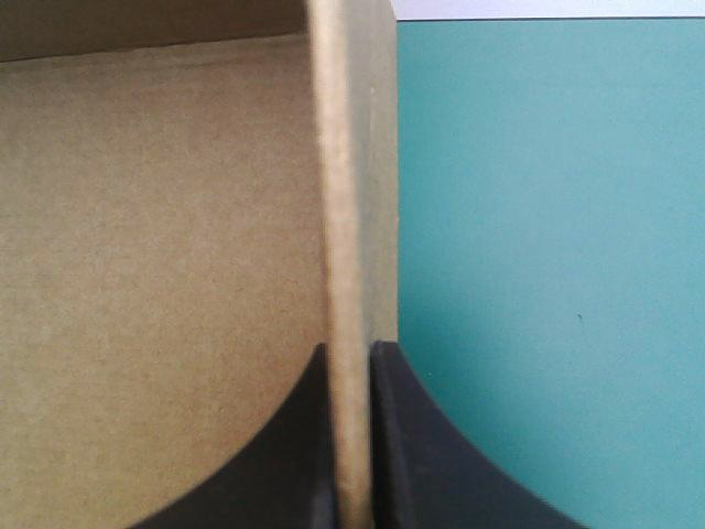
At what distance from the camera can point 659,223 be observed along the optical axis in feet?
1.110

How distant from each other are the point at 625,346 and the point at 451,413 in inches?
4.31

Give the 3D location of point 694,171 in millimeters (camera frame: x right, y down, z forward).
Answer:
(214, -42, 343)

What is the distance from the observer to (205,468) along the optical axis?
0.623ft

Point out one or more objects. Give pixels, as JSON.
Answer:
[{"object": "thin wall", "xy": [350, 198]}]

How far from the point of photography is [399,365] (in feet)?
0.347

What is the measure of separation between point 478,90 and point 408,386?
1.132 ft

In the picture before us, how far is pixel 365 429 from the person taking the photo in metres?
0.092

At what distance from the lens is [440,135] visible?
15.78 inches

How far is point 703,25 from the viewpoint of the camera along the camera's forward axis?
1.221 ft

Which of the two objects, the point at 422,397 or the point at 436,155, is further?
the point at 436,155

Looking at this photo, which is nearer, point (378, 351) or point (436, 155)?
point (378, 351)

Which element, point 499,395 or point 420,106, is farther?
point 420,106

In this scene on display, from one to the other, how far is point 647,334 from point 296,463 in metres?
0.306

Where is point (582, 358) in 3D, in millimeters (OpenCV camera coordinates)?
(137, 71, 325)

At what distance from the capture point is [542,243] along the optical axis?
354 millimetres

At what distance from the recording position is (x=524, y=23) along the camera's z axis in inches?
16.18

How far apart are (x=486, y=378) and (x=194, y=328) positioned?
0.210 metres
